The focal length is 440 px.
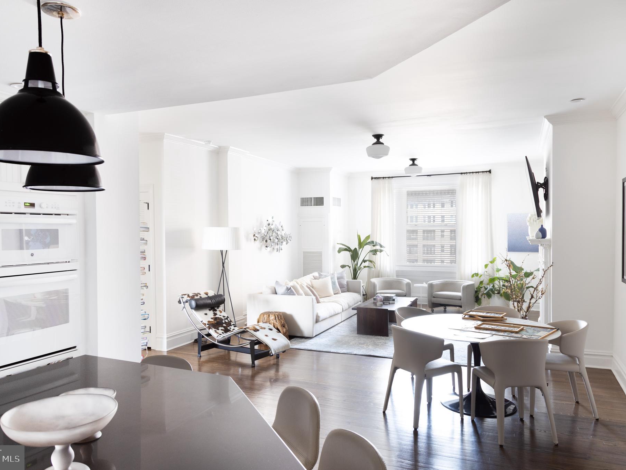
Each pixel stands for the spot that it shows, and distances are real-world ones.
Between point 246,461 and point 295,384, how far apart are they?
3.19 metres

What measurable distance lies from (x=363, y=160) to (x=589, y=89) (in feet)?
14.7

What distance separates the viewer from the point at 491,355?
3163 millimetres

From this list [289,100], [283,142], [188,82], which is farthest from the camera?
[283,142]

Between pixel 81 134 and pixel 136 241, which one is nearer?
pixel 81 134

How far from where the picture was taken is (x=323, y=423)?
341 centimetres

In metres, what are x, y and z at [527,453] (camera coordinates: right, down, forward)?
(1.43, 1.46, 2.99)

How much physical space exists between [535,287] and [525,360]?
2781 millimetres

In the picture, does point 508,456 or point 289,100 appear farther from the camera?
point 289,100

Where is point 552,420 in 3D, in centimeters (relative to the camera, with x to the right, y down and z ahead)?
(165, 128, 309)

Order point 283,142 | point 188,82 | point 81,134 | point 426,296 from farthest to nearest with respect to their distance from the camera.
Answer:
point 426,296, point 283,142, point 188,82, point 81,134

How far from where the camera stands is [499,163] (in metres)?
8.76

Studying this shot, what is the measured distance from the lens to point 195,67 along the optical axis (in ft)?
8.14

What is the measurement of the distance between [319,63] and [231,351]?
4039 mm

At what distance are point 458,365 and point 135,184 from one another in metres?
3.10

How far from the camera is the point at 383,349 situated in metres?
5.70

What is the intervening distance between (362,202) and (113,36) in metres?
8.24

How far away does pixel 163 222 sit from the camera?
554 cm

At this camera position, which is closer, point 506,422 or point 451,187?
point 506,422

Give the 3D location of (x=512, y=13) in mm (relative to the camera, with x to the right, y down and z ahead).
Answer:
(1148, -1273, 2570)

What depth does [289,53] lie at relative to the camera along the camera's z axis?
233 cm

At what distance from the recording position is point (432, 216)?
374 inches

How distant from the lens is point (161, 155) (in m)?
5.53
